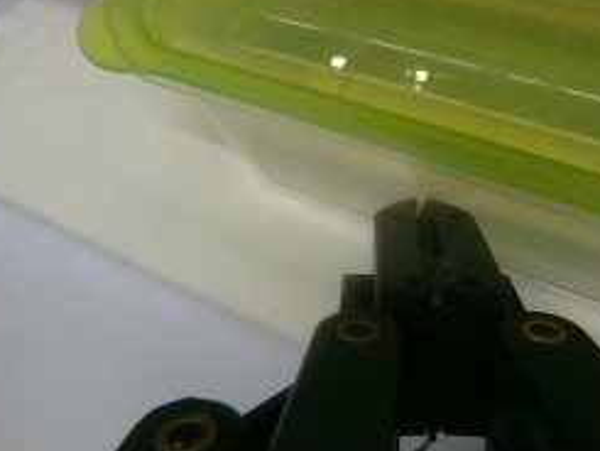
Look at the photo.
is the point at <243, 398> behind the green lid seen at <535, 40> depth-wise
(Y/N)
N
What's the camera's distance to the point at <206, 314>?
146 millimetres
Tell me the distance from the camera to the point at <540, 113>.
155 millimetres
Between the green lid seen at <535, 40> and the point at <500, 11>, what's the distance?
16 millimetres
